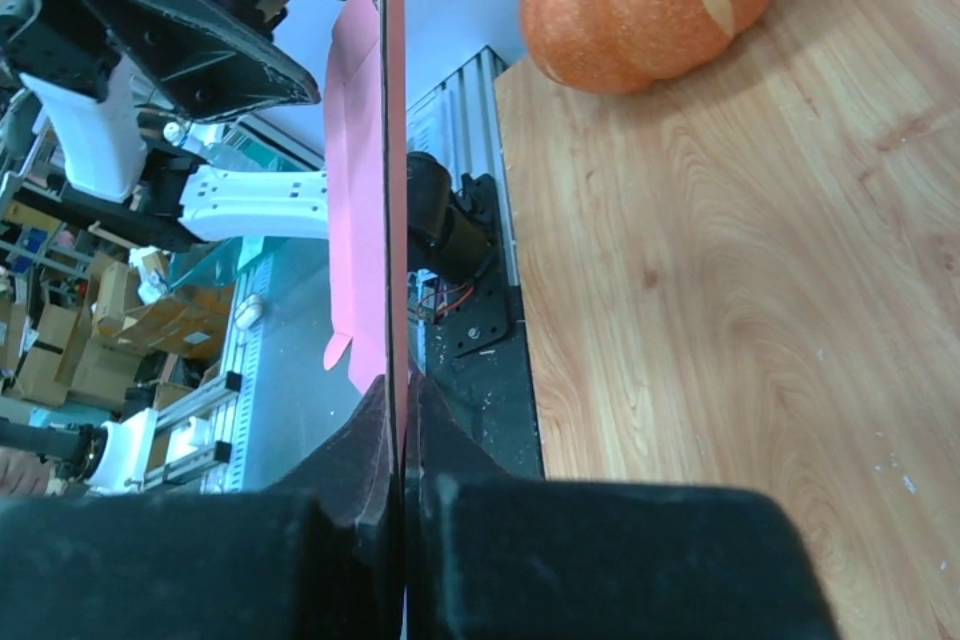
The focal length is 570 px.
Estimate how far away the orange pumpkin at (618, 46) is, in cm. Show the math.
True size ≈ 15.1 cm
Edge pixels: (527, 46), (727, 46)
Apparent size = 727 − 527 = 200 px
Distance from the camera = focal length × true size / apparent size = 570 × 15.1 / 200 = 43.0 cm
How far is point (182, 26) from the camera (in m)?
0.229
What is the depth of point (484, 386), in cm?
51.6
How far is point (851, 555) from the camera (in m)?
0.294
